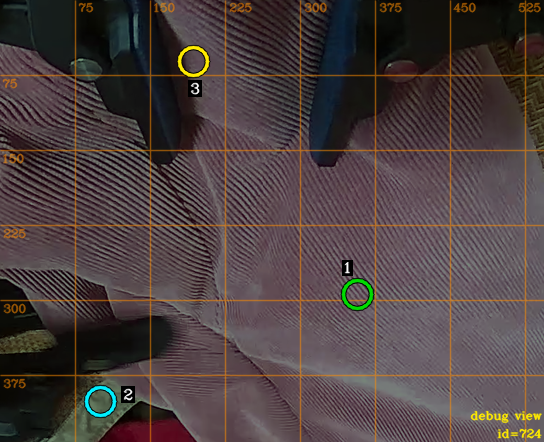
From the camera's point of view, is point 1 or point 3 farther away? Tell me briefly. Of point 3 and point 1, the one with the larger depth is point 1.
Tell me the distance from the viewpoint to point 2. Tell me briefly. From where the picture was taken, point 2 is about 459mm away.
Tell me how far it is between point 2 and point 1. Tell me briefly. The real-world distance between point 2 and point 1 is approximately 436mm.
